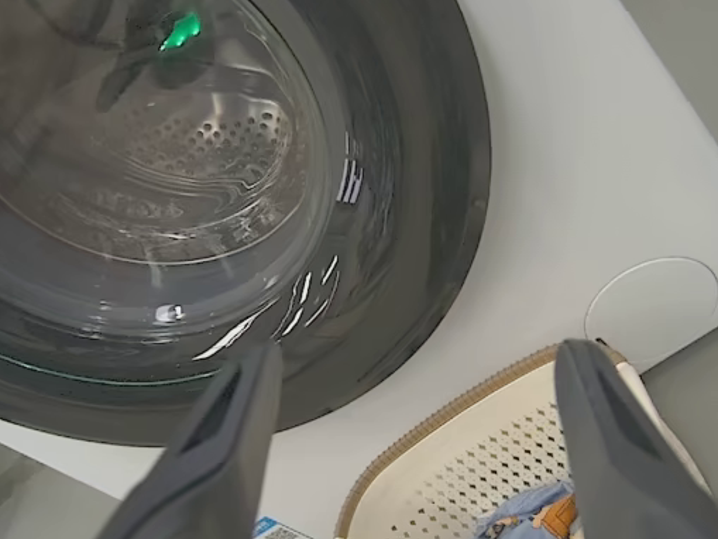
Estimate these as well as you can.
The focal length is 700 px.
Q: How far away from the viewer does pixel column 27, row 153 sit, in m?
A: 0.479 m
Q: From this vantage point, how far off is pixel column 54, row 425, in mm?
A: 530 mm
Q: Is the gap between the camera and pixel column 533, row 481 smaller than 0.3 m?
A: no
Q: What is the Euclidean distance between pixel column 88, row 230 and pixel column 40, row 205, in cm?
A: 3.6 cm
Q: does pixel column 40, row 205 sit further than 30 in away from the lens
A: no
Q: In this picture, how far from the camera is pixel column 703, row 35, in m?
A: 0.818 m
